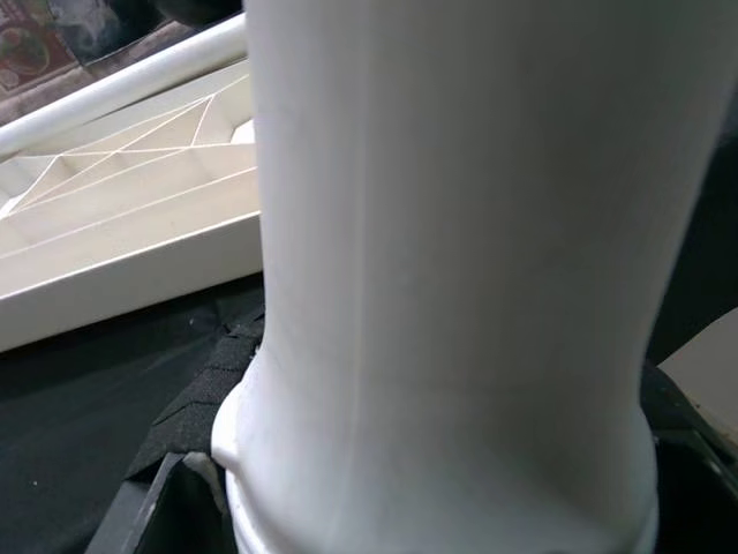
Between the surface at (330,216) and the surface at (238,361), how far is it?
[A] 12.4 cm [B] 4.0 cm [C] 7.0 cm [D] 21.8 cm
[B]

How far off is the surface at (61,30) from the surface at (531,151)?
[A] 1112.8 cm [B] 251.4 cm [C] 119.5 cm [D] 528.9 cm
[C]

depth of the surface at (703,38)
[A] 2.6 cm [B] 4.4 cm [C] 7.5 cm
[B]

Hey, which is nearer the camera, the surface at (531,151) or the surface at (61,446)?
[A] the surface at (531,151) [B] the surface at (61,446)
[A]

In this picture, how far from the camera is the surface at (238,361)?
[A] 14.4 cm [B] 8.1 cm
[B]

